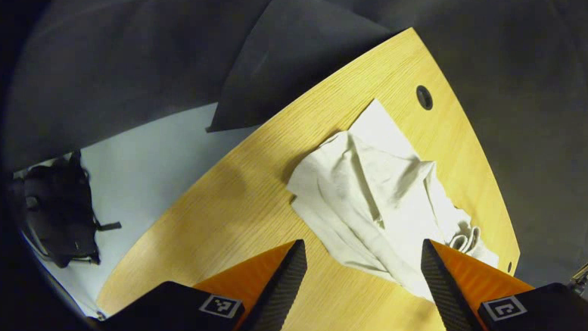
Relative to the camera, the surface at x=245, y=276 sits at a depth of 108 mm.
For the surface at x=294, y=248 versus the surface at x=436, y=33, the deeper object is the surface at x=436, y=33.
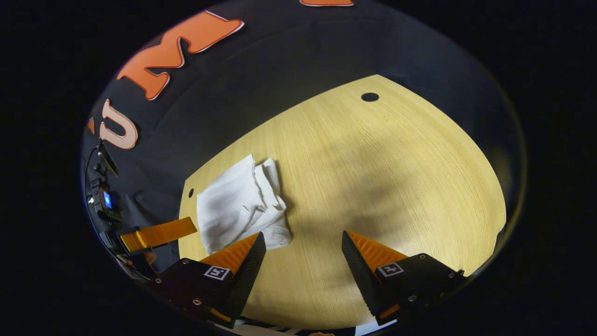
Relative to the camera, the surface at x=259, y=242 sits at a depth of 134 mm.
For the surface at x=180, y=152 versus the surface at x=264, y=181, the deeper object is the surface at x=180, y=152.
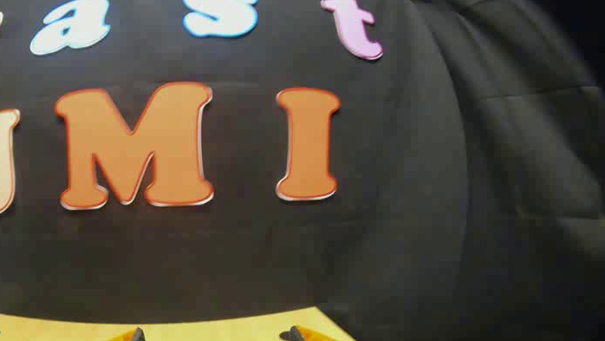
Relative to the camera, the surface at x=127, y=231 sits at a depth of 527 mm.
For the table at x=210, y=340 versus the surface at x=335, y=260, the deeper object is the surface at x=335, y=260.
